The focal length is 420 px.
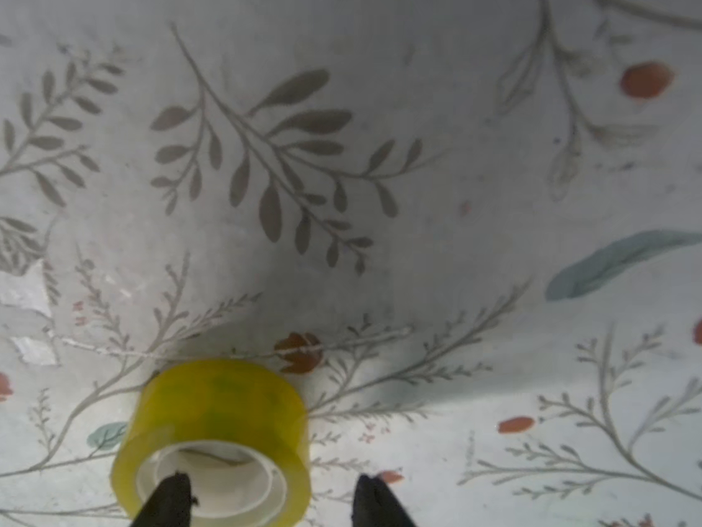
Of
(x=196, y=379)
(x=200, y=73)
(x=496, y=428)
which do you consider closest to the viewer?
(x=200, y=73)

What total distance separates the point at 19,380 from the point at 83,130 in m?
0.068

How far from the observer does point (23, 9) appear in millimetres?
61

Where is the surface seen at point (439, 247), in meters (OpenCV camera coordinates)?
(0.018, -0.003, 0.093)

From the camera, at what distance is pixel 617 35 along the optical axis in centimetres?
7.8

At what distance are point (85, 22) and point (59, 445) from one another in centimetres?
10.6

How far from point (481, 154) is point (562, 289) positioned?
3.7cm

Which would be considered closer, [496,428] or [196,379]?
[196,379]

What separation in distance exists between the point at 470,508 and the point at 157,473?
0.096 meters

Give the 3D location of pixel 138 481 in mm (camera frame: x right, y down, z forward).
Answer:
(-51, 49, 93)

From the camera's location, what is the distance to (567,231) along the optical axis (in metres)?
0.095

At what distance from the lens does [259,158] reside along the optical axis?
7.9cm

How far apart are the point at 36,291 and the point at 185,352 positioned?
3.6 centimetres

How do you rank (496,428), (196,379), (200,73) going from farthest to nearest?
(496,428) → (196,379) → (200,73)

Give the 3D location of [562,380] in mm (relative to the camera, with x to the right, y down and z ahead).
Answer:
(51, 27, 115)

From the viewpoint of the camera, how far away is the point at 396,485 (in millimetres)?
131

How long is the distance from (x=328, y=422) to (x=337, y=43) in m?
0.087

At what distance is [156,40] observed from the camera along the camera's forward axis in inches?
2.62

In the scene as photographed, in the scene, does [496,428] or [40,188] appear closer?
[40,188]

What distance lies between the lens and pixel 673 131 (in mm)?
87

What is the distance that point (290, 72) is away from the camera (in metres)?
0.072

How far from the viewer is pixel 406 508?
136 mm

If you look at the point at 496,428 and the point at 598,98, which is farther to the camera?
the point at 496,428
